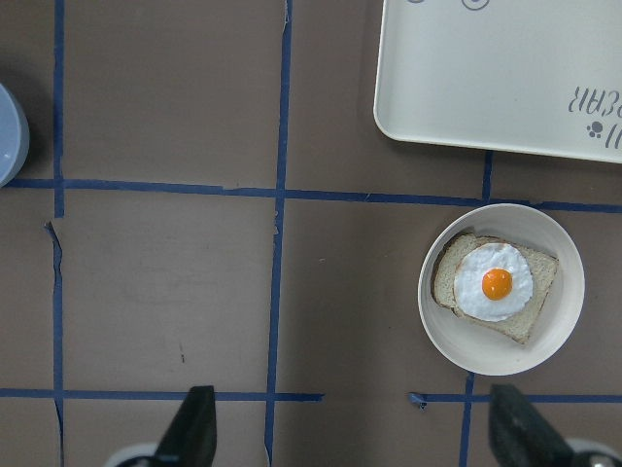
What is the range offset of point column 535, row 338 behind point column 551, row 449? around 43 cm
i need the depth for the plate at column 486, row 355 around 54 cm
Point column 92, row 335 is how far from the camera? around 51 cm
